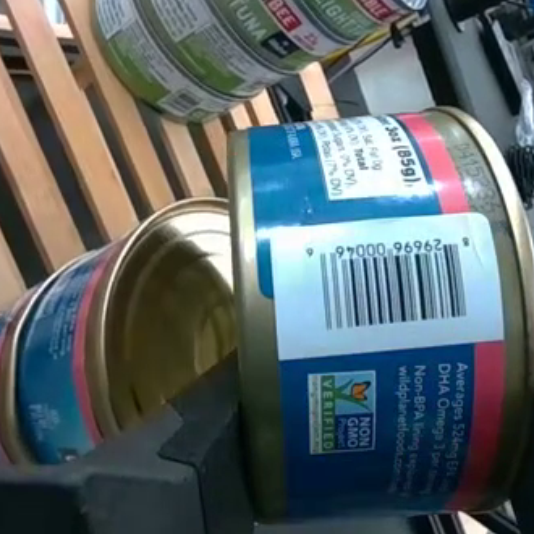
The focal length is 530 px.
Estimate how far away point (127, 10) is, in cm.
22.0
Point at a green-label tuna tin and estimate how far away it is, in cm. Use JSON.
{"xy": [355, 0], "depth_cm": 19.7}
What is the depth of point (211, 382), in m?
0.080
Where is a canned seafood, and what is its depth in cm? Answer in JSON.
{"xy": [283, 34], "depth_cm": 20.9}
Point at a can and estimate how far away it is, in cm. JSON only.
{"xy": [390, 309], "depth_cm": 7.4}
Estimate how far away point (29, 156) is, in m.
0.193
